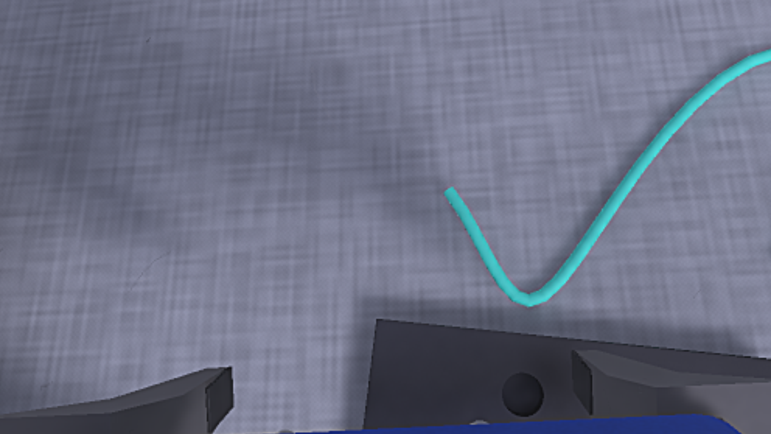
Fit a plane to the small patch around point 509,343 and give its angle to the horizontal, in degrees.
0 degrees
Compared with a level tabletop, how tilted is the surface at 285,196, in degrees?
0 degrees
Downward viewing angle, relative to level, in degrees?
74 degrees
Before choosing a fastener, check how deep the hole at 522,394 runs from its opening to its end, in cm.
1.0cm
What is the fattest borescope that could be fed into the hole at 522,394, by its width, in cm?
1.5cm
